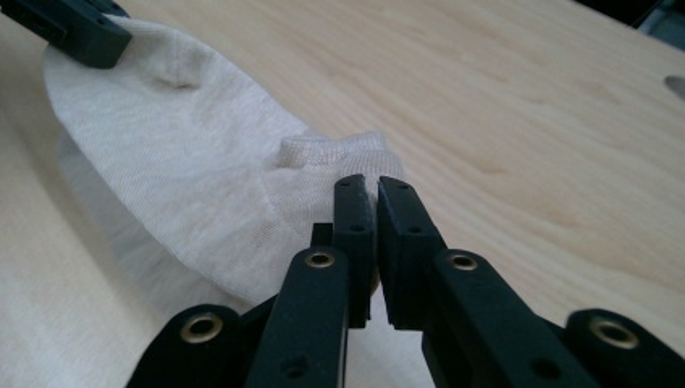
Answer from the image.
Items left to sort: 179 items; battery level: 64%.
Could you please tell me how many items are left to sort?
There are 179 items left to sort.
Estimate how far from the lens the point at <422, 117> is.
Approximately 24.0 centimeters.
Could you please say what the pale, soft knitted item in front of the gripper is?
The pale, soft knitted item appears to be a sock.
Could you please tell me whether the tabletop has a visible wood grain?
Yes, the tabletop has a visible wood grain.
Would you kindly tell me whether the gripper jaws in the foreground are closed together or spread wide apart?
The gripper jaws in the foreground are closed together, or very nearly so.
